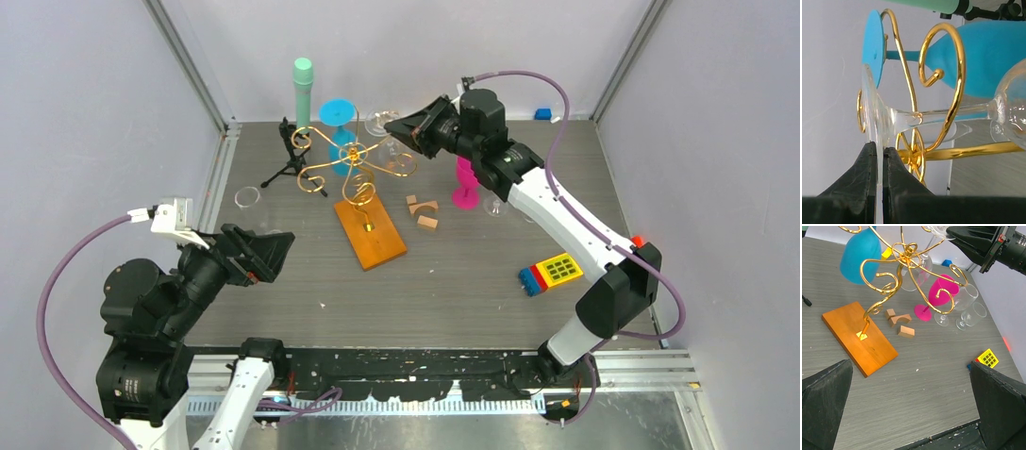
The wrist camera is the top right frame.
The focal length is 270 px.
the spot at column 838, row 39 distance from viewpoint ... 66.5 cm
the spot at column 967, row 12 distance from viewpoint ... 43.4 cm
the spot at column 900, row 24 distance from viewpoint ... 73.2 cm
